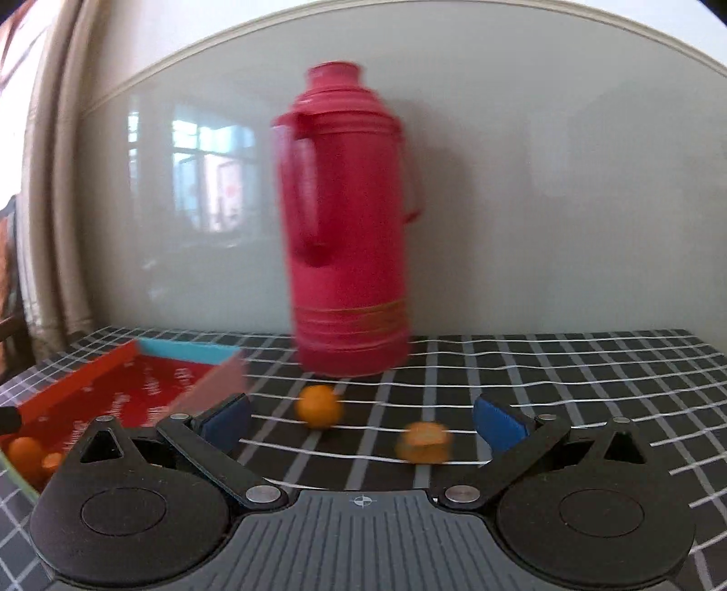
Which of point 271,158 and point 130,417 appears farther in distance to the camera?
point 271,158

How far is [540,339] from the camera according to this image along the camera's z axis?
417mm

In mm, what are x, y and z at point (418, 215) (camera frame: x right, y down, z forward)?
(76, -126, 426)

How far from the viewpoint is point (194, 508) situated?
48mm

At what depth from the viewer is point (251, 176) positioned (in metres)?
0.486

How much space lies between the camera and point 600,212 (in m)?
0.389

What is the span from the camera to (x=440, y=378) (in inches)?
13.81

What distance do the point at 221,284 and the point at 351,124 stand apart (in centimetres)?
36.5

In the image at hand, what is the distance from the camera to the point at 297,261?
1.170 ft

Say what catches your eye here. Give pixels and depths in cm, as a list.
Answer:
- checked cloth (591, 363): 33.5 cm
- red flask (348, 227): 32.8 cm

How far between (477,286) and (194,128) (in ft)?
1.772

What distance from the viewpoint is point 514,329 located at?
46.0cm

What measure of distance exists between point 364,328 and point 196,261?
1.191 feet

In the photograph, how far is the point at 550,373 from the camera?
0.330 metres

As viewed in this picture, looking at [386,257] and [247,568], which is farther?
[386,257]

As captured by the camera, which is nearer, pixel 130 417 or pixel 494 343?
pixel 130 417

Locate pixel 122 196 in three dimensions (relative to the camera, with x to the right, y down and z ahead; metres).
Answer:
(-0.495, -0.242, 0.550)

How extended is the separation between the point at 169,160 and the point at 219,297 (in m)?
0.279
